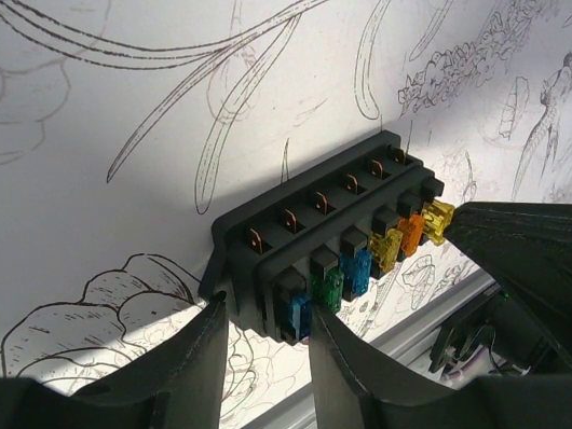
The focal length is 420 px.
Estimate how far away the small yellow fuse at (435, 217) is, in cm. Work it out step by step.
Physical size ≈ 1.5 cm
Endpoints: (429, 238), (441, 202)
Size in the image = √((441 − 429)² + (238 − 202)²) = 38 px
Depth = focal length × physical size / size in the image = 420 × 1.5 / 38 = 16.6 cm
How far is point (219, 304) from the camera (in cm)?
13.8
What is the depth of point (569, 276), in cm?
14.8
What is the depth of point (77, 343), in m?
0.128
